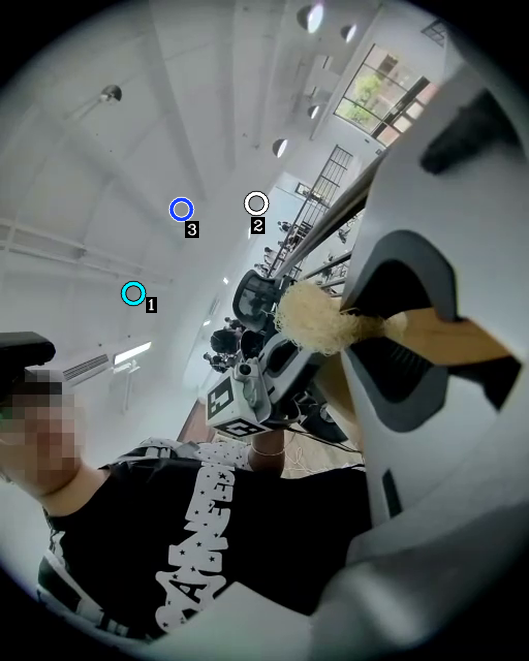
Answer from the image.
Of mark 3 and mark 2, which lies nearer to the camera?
Mark 3 is nearer.

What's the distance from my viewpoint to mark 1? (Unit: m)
It's roughly 2.77 m from the lens.

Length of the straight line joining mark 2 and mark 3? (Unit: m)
That's roughly 2.23 m.

